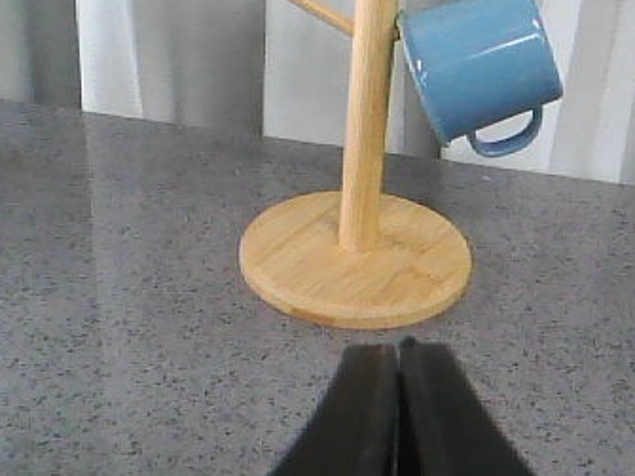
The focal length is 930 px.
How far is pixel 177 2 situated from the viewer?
0.668 meters

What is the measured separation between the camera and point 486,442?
3.49 inches

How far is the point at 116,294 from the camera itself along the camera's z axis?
0.505 m

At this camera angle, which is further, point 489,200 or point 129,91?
point 129,91

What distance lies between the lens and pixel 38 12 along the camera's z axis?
706 millimetres

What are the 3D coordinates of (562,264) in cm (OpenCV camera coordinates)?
(14.5, 1.6, 54.8)

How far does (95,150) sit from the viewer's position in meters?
0.650

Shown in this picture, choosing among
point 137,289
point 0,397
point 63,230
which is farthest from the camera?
point 63,230

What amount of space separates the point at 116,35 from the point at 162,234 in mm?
187

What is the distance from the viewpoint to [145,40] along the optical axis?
671mm

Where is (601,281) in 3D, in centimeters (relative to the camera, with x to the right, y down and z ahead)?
(16.5, 2.6, 53.3)

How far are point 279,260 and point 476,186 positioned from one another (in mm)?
175

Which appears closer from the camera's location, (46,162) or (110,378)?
(110,378)

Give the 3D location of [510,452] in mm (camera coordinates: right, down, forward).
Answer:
(18, 20, 88)

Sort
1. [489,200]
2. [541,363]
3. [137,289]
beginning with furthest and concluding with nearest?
1. [489,200]
2. [137,289]
3. [541,363]

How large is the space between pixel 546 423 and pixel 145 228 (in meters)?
0.264

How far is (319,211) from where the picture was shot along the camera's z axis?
565mm

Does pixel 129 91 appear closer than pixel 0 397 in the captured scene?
No

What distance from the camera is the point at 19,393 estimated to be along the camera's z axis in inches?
17.20

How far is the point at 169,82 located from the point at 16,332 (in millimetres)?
277

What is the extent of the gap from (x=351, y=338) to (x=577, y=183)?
0.246 m

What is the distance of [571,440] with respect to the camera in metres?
0.420

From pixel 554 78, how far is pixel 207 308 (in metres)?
0.214
